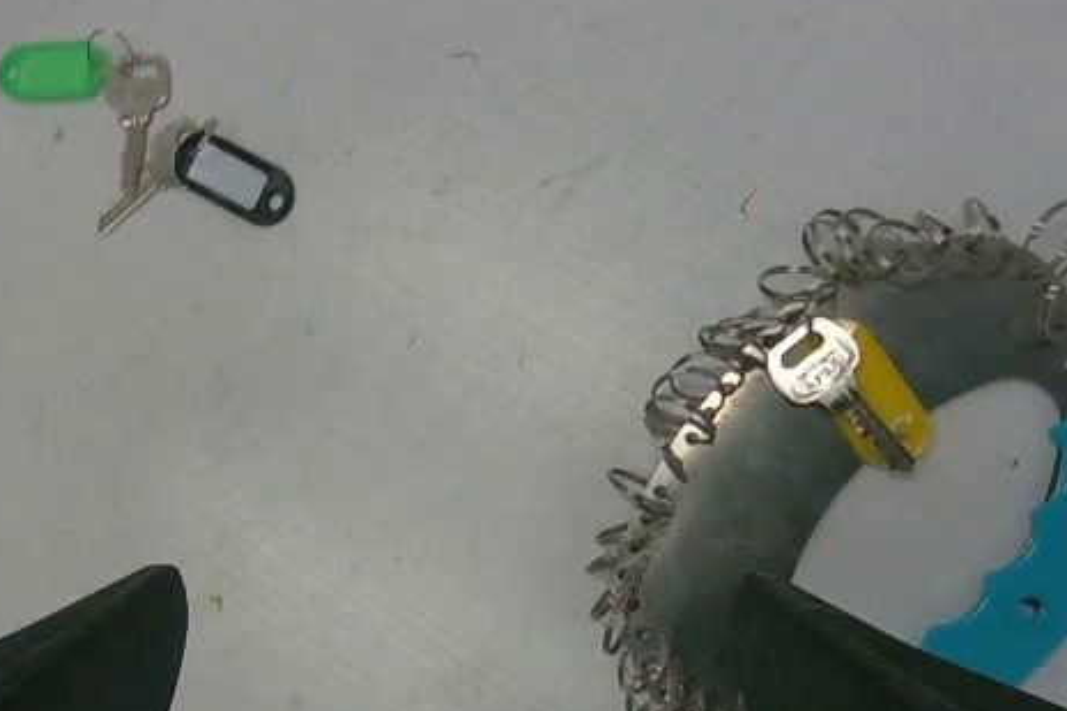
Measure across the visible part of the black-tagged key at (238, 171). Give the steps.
Real size ≈ 2.2 cm
Edges: (218, 205), (250, 152)
Size in the image = √((250 - 218)² + (205 - 152)²) = 62 px
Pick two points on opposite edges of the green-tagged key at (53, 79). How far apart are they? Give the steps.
Real size ≈ 2.3 cm
Edges: (52, 43), (55, 100)
Size in the image = √((55 - 52)² + (100 - 43)²) = 57 px
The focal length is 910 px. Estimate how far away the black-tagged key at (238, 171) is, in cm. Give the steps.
Depth = focal length · real size / size in the image = 910 · 2.2 / 62 = 32.3 cm
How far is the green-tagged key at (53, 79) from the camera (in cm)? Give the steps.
Depth = focal length · real size / size in the image = 910 · 2.3 / 57 = 36.7 cm
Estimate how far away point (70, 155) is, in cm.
34.4
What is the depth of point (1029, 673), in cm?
25.7
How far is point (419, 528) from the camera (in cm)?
30.6
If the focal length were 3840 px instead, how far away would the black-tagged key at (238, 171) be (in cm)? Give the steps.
Depth = focal length · real size / size in the image = 3840 · 2.2 / 62 = 136.3 cm
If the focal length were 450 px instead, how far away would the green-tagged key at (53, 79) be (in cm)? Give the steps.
Depth = focal length · real size / size in the image = 450 · 2.3 / 57 = 18.2 cm
